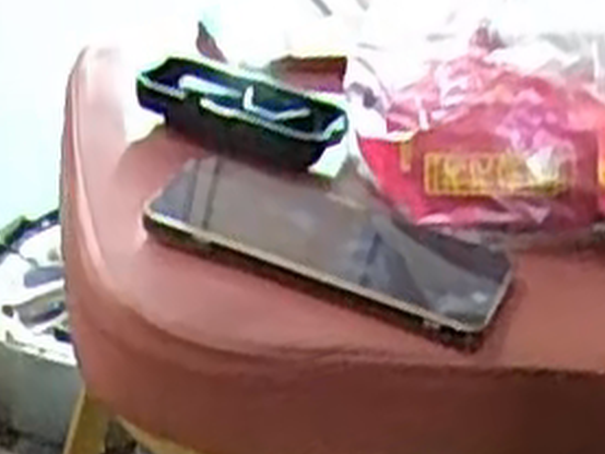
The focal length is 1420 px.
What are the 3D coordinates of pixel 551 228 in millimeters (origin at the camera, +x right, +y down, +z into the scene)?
(118, 1, 712)

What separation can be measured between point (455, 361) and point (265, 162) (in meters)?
0.164

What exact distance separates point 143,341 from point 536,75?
9.70 inches

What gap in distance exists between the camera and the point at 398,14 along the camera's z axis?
801 mm

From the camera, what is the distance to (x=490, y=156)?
0.712 meters

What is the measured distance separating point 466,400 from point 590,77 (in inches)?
7.57

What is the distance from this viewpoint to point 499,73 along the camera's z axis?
2.370ft

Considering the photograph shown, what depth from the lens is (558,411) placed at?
65.2 cm

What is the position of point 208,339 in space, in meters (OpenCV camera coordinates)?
(-0.041, 0.049, 0.621)

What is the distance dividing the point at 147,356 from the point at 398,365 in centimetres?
11.1

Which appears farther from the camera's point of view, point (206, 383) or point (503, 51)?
point (503, 51)

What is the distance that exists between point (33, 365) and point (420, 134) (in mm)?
622

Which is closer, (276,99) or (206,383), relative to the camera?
(206,383)

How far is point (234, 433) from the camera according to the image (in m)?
0.637

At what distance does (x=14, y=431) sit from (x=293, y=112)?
626 mm

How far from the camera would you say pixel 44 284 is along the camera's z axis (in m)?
1.383

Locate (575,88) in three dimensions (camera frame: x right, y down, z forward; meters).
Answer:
(0.133, -0.069, 0.731)

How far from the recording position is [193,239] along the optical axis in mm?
661

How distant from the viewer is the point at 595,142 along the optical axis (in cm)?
71.9

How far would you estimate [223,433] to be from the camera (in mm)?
637
